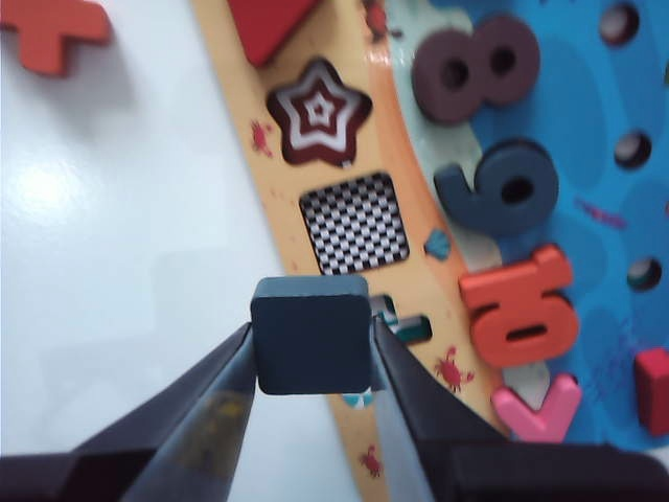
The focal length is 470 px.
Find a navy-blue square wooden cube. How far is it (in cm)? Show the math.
Location: (309, 321)
Edges: (310, 276), (312, 393)
Apparent size = sqrt((312 - 310)**2 + (393 - 276)**2) = 117 px
Actual size ~ 2.9 cm
Distance from the camera = focal length * actual size / apparent size = 470 * 2.9 / 117 = 11.6 cm
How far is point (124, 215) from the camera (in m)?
0.16
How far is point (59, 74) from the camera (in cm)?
14.5
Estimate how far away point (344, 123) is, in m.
0.17
